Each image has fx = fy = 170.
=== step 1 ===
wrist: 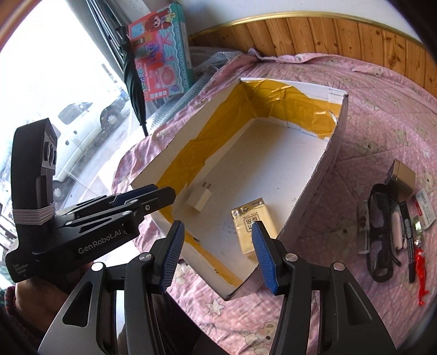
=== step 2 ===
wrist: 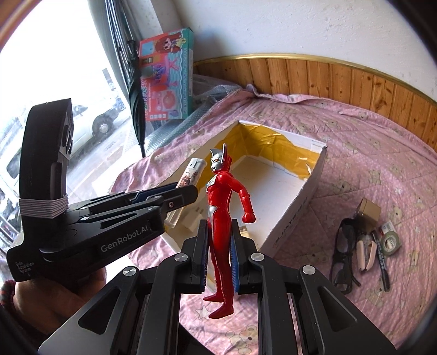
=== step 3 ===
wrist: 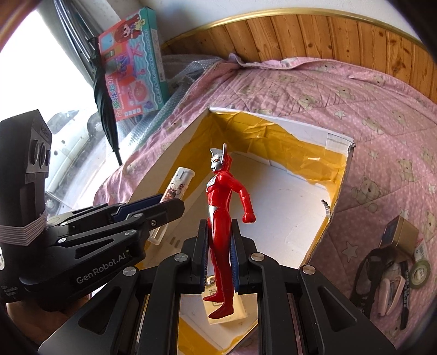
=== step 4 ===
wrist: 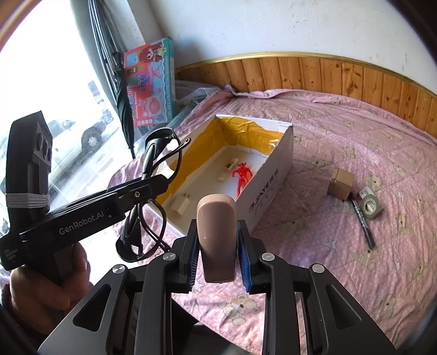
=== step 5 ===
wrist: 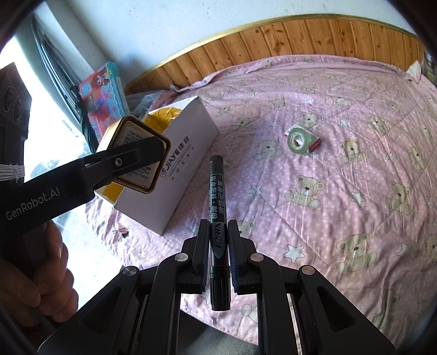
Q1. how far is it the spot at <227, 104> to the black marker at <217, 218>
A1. ~19.8 inches

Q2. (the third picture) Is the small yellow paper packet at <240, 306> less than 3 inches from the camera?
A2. no

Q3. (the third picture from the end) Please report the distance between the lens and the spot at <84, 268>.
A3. ~2.0 inches

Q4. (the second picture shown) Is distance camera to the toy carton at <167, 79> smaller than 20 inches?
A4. no

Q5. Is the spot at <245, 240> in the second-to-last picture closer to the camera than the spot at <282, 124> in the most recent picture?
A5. yes

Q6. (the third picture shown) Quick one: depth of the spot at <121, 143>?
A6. ~25.6 inches

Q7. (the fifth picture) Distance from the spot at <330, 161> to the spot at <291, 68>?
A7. ~19.6 inches

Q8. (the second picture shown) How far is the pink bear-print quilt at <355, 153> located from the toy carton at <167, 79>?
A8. ~32.9 inches

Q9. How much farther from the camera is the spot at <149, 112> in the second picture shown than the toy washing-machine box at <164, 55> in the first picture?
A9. 7.9 inches

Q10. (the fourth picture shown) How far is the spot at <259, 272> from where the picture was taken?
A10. ~2.8 inches

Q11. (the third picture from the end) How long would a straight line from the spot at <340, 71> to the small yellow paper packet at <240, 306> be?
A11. ~24.6 inches

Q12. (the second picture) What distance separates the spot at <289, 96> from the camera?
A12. ~24.4 inches

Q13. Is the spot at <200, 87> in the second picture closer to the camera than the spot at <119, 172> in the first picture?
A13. no

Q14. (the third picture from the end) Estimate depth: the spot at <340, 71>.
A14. ~12.6 inches

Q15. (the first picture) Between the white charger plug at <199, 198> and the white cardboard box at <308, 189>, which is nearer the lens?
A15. the white cardboard box

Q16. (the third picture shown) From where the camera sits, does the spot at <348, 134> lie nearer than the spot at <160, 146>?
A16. yes

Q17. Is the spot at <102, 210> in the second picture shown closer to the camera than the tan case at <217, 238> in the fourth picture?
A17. no

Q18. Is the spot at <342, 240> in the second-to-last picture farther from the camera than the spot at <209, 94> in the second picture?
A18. no

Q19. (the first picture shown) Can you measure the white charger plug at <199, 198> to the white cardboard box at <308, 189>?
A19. ~8.1 inches

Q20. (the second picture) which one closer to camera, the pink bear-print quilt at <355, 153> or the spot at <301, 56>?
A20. the pink bear-print quilt at <355, 153>

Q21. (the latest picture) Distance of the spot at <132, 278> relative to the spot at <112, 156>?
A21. ~2.6 inches

